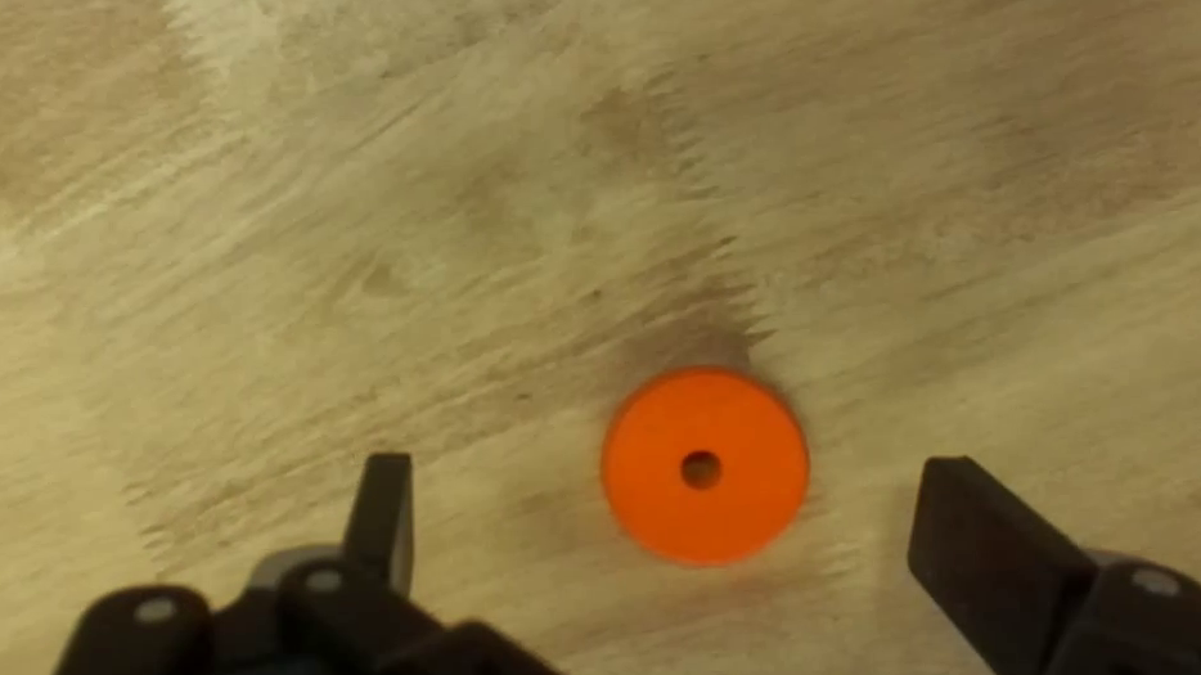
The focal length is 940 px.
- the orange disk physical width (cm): 3.7
